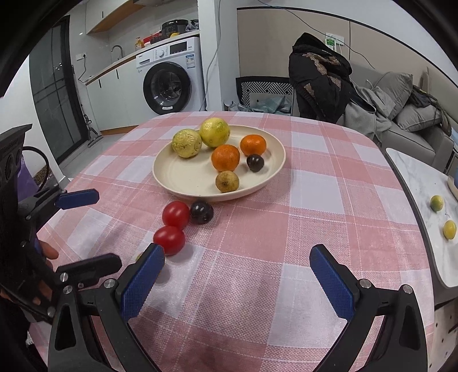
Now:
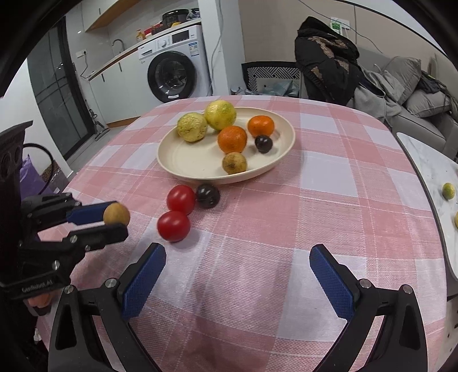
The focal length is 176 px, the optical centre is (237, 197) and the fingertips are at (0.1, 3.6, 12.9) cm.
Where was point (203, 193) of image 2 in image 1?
[197, 209]
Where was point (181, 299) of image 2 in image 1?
[176, 309]
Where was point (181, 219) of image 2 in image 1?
[176, 234]
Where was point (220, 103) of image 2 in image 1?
[214, 121]
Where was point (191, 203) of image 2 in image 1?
[186, 218]
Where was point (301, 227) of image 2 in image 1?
[289, 243]
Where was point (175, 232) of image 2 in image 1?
[171, 246]
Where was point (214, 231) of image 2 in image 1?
[207, 246]
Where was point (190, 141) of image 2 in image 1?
[185, 157]
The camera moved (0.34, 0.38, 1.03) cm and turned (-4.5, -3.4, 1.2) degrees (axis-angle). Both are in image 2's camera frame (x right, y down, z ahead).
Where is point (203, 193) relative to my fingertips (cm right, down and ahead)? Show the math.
Match in image 1: (197, 209)
Lens distortion: small
With the camera's turn undone = (197, 209) rotated by (4.5, 3.4, -1.2) degrees = (208, 196)
Shift in x = 208 - 203 = 5 px, too small to triangulate
Estimated depth ≈ 16.7 cm
Right of the camera = (x - centre x) × depth / focal length = (203 - 237) × 16.7 / 176 = -3.2 cm
Down from the camera = (y - centre y) × depth / focal length = (193 - 197) × 16.7 / 176 = -0.4 cm
Offset = (right, down, depth) - fingertips = (-3.2, -0.4, 16.7) - (0.1, 3.6, 12.9) = (-3.3, -4.0, 3.8) cm
Between the fingers? no
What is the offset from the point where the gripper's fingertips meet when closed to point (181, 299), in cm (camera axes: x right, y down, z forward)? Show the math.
Match in image 1: (176, 309)
Lens distortion: too large to triangulate
Estimated depth ≈ 12.0 cm
Right of the camera ≈ -4.6 cm
Down from the camera ≈ 8.3 cm
Offset = (right, down, depth) - fingertips = (-4.6, 8.3, 12.0) - (0.1, 3.6, 12.9) = (-4.7, 4.7, -0.9) cm
Between the fingers? no
